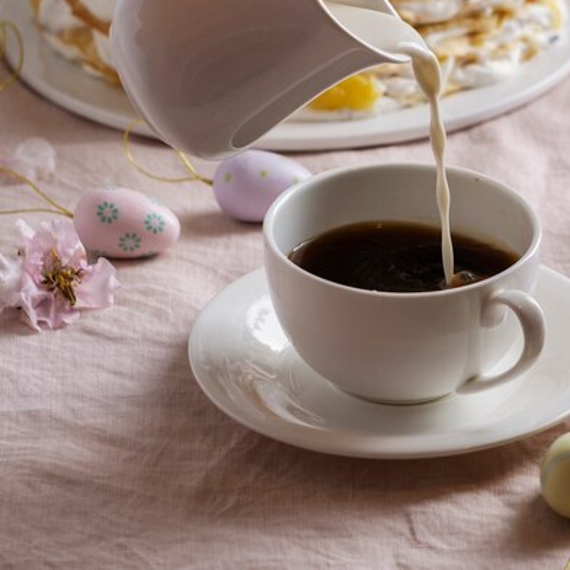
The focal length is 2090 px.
Give the depth of the white saucer at pixel (393, 431) relative to the camera.
Answer: 0.672 m.
Which is the more distant of point (375, 438) and the decorated easter egg at pixel (124, 223)?
Answer: The decorated easter egg at pixel (124, 223).
Tell me how far into the scene point (175, 122) sits, measured from the camera.
Answer: 0.684 m.
Find the depth of the white coffee cup at pixel (409, 320).
Answer: 0.660 m.
How far away does point (531, 90) sit from the point where this was shot?
Answer: 0.949 m.
